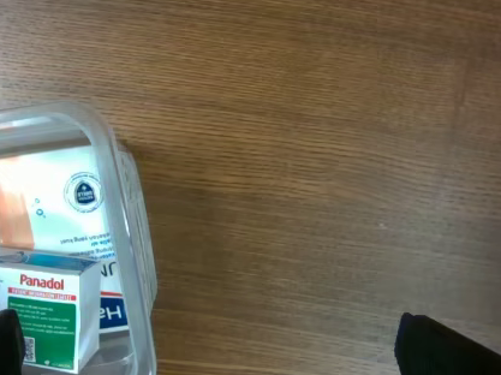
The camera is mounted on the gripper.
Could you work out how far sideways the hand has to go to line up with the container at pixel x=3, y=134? 0.116 m left to line up with the container at pixel x=3, y=134.
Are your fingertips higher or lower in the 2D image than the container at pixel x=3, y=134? The fingertips are lower in the 2D image.
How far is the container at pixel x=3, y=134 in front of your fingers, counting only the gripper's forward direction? Approximately 0.126 m.
